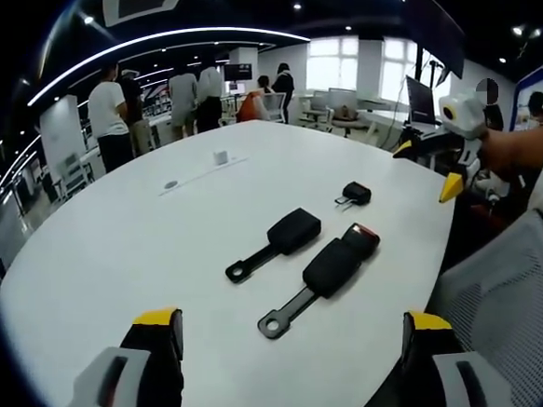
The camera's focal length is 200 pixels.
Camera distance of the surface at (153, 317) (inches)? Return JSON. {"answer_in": 3.1}
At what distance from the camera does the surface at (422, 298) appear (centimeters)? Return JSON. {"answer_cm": 18.4}
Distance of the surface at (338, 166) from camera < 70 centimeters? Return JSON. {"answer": true}
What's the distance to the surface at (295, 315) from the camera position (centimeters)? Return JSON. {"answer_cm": 19.5}
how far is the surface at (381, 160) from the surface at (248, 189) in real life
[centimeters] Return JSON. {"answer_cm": 45.0}
